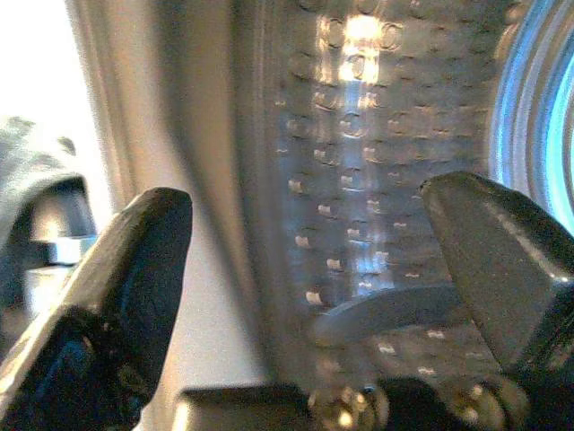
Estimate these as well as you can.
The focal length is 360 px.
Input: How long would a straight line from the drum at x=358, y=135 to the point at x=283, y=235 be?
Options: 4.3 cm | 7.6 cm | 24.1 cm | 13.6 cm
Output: 13.6 cm
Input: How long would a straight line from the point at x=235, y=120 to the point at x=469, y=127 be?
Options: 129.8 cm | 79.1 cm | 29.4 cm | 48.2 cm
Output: 29.4 cm
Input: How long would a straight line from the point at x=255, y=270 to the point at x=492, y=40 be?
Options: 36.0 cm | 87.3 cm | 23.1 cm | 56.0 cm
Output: 36.0 cm
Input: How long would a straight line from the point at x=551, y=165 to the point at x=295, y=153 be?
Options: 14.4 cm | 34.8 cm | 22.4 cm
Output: 34.8 cm
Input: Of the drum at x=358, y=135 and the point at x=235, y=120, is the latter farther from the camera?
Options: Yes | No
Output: No
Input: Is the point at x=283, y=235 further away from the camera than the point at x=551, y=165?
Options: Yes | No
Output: No
